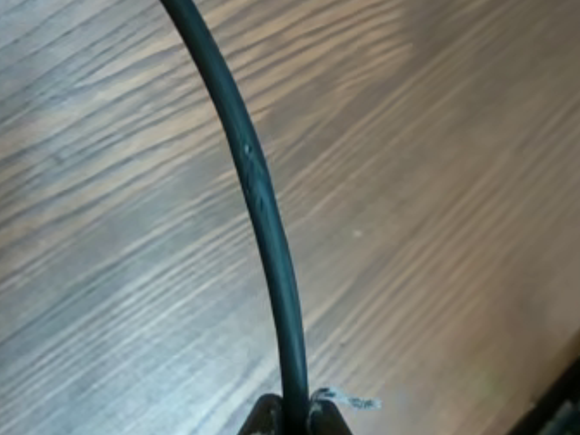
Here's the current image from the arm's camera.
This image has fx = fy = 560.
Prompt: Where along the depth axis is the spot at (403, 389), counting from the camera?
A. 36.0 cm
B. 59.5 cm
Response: A.

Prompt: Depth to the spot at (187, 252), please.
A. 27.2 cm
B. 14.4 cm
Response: A.

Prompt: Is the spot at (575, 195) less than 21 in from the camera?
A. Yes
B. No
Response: A.

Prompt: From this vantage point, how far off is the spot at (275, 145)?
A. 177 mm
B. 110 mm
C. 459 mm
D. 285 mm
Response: D.

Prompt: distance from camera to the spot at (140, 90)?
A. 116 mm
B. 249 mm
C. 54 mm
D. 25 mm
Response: B.

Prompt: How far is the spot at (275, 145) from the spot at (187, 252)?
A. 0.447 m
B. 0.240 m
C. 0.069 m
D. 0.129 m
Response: C.

